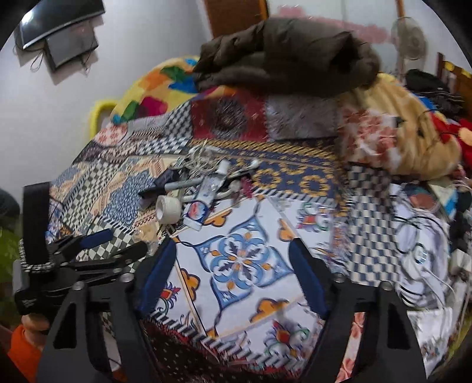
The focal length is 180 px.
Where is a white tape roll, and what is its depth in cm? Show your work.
Pixel: (168, 206)
Endpoints: (168, 196), (168, 224)
Apparent size = 224 - 196 = 28 px
Actual size ~ 3.7 cm
Depth = focal length * actual size / apparent size = 180 * 3.7 / 28 = 23.8 cm
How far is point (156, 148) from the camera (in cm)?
39.1
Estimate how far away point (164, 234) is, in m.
0.239
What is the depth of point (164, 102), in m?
0.562
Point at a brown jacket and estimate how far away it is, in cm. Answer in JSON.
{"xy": [279, 55], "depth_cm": 26.1}
